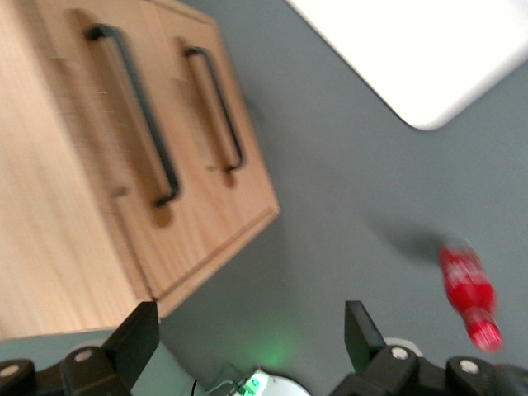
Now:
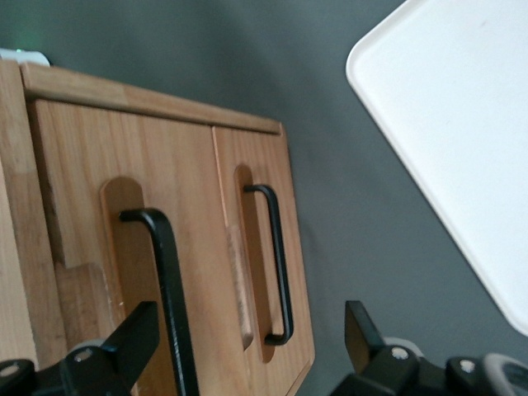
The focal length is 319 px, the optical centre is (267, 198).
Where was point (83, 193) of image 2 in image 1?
[59, 12]
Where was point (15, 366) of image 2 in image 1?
on the gripper
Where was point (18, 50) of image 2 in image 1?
out of view
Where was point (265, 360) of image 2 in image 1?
[228, 186]
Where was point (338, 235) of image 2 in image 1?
[276, 100]
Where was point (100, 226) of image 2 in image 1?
[77, 39]
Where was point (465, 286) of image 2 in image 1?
[374, 110]
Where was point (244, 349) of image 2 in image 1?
[208, 170]
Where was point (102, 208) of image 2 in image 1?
[75, 26]
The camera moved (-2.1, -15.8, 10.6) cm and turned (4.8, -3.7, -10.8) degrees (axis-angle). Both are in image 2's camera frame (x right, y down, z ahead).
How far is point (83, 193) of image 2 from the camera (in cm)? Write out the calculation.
In image 1: (59, 12)
Lens distortion: small
With the camera's turn undone = (59, 12) rotated by (-4.8, 3.7, 10.8) degrees = (128, 21)
Shift in y = 21 - 193 = -172 px
Pixels from centre = 21 - 198 = -177 px
Depth = (focal length · move down - pixels from centre · move ahead) / shift = (319 · (-15.8) - (-177) · 10.6) / (-172) = (-5040.2 - (-1876.2)) / (-172) = -3164 / (-172) = 18.4 cm
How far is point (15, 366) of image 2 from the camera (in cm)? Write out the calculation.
In image 1: it moves with the camera, so can't triangulate
Depth ≈ 9.2 cm
